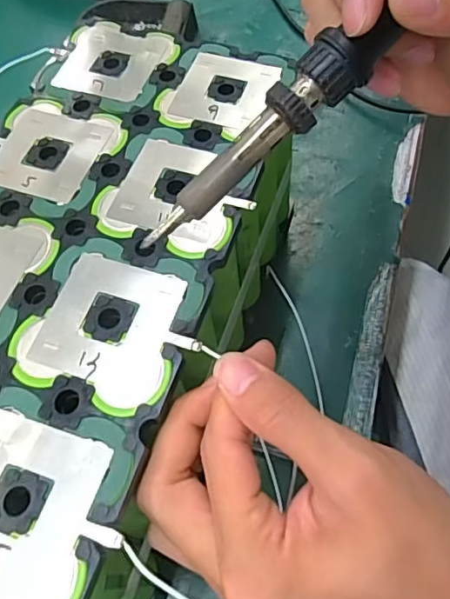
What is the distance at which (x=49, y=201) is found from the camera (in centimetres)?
25.9

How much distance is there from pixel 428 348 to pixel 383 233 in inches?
6.60

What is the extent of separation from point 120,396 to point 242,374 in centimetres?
4.7

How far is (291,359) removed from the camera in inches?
14.89

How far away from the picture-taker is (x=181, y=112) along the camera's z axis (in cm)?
27.7

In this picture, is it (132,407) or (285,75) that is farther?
(285,75)

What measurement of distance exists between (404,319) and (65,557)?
41.5cm

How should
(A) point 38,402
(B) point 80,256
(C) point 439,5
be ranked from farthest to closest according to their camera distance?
(B) point 80,256, (A) point 38,402, (C) point 439,5

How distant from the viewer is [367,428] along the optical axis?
0.358 m

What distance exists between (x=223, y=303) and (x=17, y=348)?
0.354 feet

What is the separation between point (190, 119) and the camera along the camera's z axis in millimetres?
274

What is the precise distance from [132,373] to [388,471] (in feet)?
0.324

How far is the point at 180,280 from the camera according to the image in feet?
0.776

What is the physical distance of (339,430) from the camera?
19.1 cm

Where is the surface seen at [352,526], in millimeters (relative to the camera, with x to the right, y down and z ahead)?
(40, 67, 184)

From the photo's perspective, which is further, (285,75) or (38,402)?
(285,75)

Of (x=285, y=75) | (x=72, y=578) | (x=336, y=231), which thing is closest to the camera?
(x=72, y=578)

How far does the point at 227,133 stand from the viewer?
0.269m

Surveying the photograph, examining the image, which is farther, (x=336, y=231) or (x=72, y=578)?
(x=336, y=231)

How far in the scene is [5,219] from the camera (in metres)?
0.256

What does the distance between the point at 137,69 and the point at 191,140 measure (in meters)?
0.063

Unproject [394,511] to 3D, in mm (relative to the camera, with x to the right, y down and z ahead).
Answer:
(53, 63, 183)

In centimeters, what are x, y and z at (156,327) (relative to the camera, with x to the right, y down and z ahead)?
(-2.7, 0.8, 22.9)
